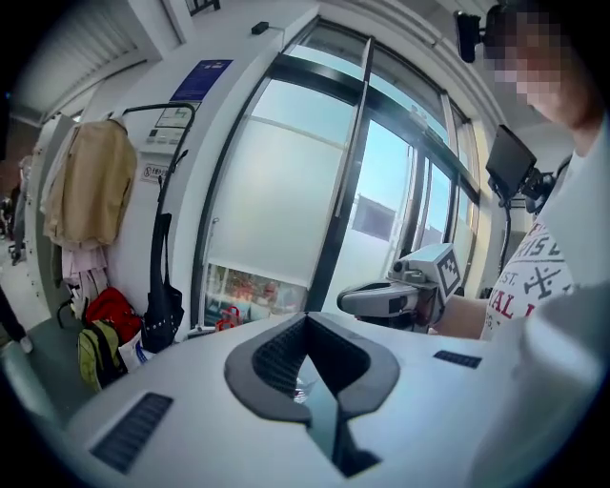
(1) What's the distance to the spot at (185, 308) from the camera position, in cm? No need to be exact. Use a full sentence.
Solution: The distance from the camera to the spot at (185, 308) is 85cm.
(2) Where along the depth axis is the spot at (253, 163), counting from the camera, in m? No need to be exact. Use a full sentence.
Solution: The camera is separated from the spot at (253, 163) by 1.01m.
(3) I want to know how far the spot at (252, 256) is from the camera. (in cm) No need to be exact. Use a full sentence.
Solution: The distance from the camera to the spot at (252, 256) is 110cm.
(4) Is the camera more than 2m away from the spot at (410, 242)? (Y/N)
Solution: N.
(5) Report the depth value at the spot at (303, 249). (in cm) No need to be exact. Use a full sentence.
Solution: From where the picture was taken, the spot at (303, 249) is about 117cm away.
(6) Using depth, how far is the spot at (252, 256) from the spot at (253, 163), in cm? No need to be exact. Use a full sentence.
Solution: From the spot at (252, 256) to the spot at (253, 163) it is 74cm.
